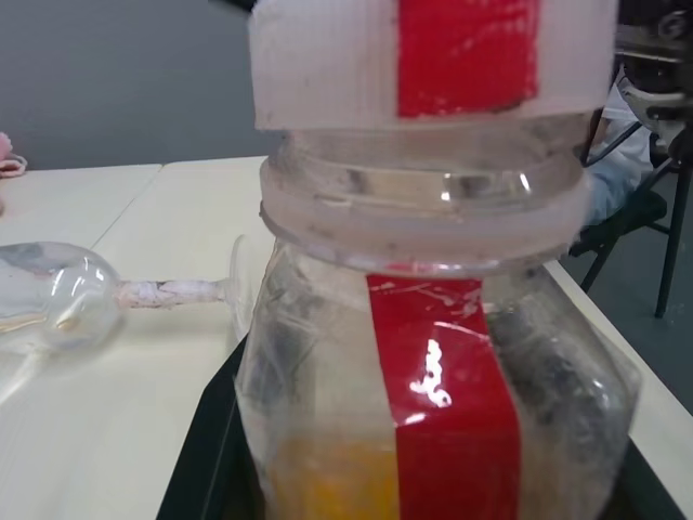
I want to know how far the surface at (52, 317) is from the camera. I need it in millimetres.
Close to 245 mm.
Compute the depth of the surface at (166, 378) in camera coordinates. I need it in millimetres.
Its depth is about 245 mm.
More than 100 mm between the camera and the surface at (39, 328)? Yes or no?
yes
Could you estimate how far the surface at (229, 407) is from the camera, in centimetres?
Looks like 6.6 cm.
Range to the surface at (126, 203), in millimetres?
The depth is 468 mm.
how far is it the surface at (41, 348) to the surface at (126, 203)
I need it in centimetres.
About 24.8 cm apart.
